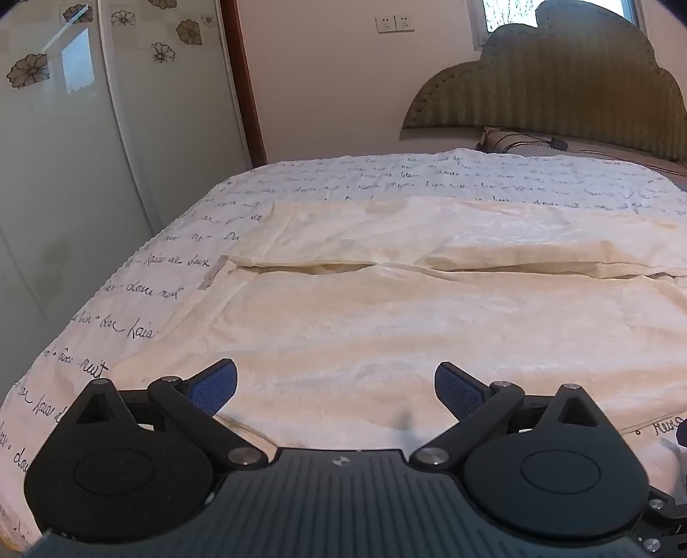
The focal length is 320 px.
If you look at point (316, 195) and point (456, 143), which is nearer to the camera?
point (316, 195)

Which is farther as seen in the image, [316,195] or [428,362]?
[316,195]

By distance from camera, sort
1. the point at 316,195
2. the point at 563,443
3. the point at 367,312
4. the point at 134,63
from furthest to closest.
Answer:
the point at 134,63
the point at 316,195
the point at 367,312
the point at 563,443

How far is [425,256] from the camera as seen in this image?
0.321m

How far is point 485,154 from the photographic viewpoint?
27.29 inches

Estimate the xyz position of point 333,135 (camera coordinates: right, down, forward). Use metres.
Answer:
(-0.029, -0.758, 1.454)

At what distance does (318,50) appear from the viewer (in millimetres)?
1202

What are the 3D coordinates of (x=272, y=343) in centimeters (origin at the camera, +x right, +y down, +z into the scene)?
(-5.6, 4.5, 26.0)

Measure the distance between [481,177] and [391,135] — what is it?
999 mm

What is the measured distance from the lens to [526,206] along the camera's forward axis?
0.423 metres

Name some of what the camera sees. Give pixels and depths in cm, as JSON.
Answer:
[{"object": "cream pants", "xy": [387, 326], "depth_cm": 25.7}]

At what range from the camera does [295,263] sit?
0.333 meters

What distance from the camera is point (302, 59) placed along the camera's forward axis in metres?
1.238

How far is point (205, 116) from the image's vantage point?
1.112 meters

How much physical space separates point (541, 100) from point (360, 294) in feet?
4.982

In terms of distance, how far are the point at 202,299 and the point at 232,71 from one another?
1465mm

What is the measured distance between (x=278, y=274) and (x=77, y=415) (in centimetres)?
27.6

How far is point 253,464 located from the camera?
0.197 ft
